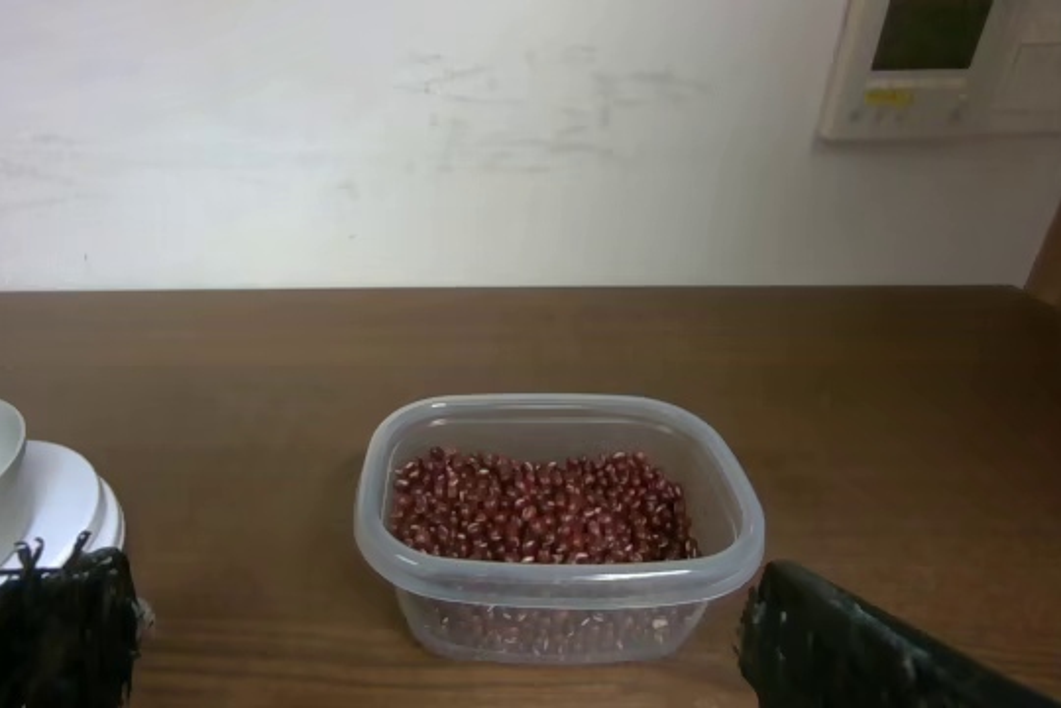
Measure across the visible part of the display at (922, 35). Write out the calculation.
Real size ≈ 7.9 cm
Opposite edges: (881, 35), (979, 35)
Apparent size = 979 - 881 = 98 px
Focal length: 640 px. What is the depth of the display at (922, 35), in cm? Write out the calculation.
Distance = focal length · real size / apparent size = 640 · 7.9 / 98 = 51.6 cm
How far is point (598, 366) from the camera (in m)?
0.492
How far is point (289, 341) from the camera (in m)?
0.537
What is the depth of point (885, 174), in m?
0.574
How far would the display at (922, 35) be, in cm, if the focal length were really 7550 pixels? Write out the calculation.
Distance = focal length · real size / apparent size = 7550 · 7.9 / 98 = 608.6 cm
